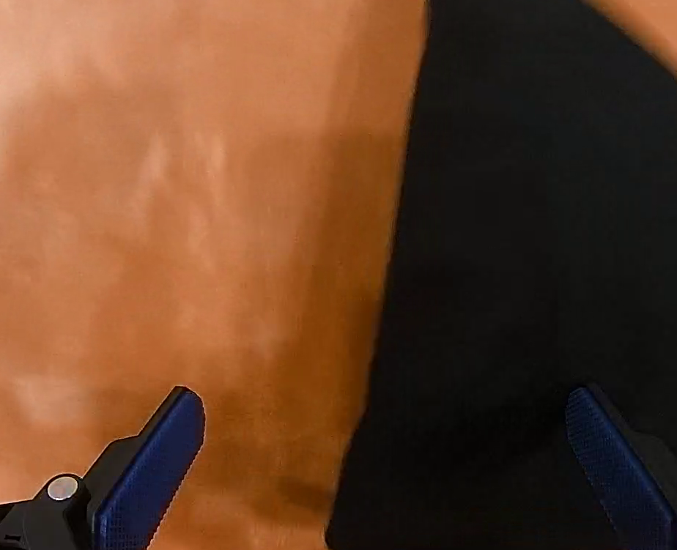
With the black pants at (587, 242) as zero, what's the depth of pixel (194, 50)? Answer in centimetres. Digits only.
2.5
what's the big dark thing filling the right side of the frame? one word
Cloth
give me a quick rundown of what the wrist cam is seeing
A large piece of black fabric covers most of the right side, lying on a shiny orange-brown surface. Two gripper fingers with blue pads poke in at the bottom left and bottom right.
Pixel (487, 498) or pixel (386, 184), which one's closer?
pixel (487, 498)
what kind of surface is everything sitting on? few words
Shiny orange-brown surface
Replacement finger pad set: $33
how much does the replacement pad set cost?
The replacement finger pad set costs $33.
